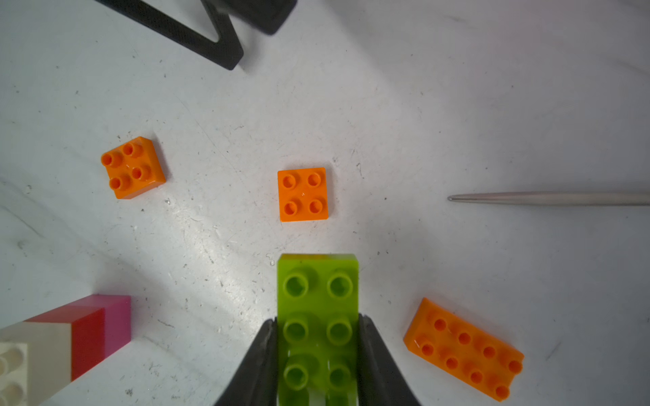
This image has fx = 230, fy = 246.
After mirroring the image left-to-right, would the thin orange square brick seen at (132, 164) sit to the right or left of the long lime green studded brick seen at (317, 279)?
right
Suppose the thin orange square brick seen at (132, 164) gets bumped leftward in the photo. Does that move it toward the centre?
no
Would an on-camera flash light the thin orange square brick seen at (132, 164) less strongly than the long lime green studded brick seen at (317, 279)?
yes
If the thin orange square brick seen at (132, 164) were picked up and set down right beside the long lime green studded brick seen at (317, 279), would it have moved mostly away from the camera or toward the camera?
toward the camera
